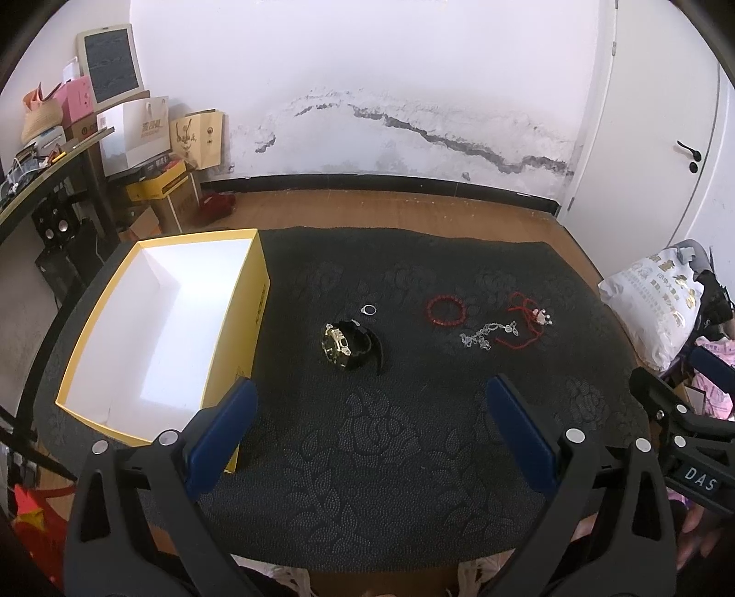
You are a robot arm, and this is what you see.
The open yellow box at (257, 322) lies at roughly 38 centimeters from the camera.
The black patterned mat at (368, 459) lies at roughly 27 centimeters from the camera.
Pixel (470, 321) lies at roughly 42 centimeters from the camera.
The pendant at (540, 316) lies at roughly 43 centimeters from the camera.
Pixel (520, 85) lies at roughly 109 centimeters from the camera.
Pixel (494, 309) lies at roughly 44 centimeters from the camera.
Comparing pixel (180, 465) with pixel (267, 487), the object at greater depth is pixel (267, 487).
